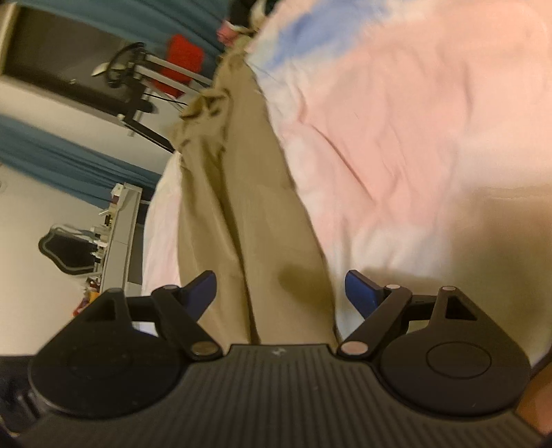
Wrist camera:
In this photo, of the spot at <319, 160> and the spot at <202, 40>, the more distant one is the spot at <202, 40>.
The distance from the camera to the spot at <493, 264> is 9.9 cm.
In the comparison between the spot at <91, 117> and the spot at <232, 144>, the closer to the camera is the spot at <232, 144>.
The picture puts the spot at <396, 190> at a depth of 16.5 cm.
